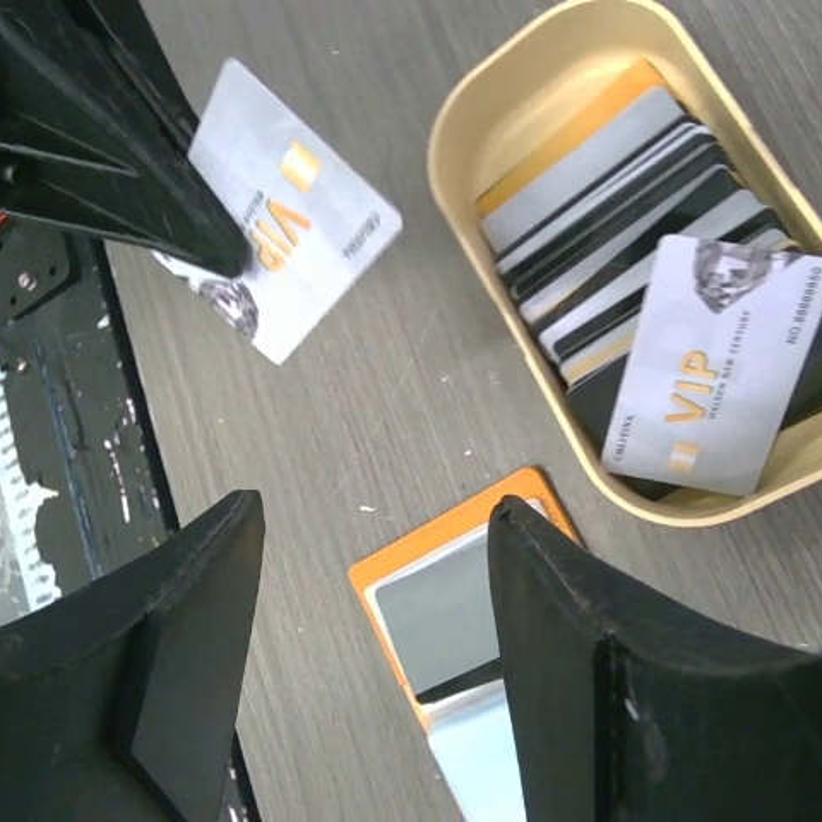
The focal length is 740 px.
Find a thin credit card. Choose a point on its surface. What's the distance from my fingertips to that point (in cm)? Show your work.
Where the fingertips would meet: at (370, 510), depth ≈ 14.9 cm
Thin credit card: at (653, 112), depth ≈ 27.2 cm
Forward = object depth - fingertip depth = 27.2 - 14.9 = 12.3 cm
Right of the fingertips ≈ 10.2 cm
Down from the fingertips ≈ -13.2 cm
Distance = sqrt(forward^2 + right^2 + down^2) = sqrt(12.3^2 + 10.2^2 + (-13.2)^2) = 20.7 cm
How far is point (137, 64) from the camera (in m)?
0.18
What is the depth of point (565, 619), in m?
0.09
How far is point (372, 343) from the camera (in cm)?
35.0
